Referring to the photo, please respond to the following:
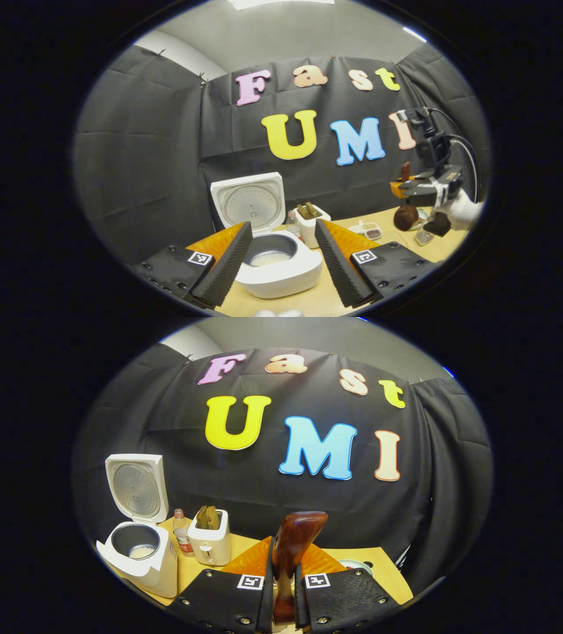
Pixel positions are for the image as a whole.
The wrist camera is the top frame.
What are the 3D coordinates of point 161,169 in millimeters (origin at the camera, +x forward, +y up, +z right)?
(597, -64, -695)

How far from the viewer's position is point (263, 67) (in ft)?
2.995

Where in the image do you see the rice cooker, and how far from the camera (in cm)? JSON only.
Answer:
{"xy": [281, 264], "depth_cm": 30.0}

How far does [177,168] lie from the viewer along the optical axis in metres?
0.717

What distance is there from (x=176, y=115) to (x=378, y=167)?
146.6 centimetres

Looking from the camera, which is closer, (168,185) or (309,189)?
(168,185)

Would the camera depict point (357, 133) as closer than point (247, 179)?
No

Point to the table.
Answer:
(308, 301)

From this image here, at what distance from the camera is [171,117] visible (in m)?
0.691

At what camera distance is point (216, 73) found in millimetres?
1885

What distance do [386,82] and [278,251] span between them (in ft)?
4.994

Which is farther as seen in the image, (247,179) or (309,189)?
(309,189)

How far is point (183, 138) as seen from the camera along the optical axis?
80.1 cm

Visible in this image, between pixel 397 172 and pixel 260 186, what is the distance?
970mm

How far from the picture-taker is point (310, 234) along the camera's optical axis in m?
0.531

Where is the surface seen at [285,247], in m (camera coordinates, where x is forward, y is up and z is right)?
(0.470, -0.405, 0.017)

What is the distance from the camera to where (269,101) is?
0.914m

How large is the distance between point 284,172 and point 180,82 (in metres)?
1.165

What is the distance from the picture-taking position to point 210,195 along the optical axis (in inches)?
37.64
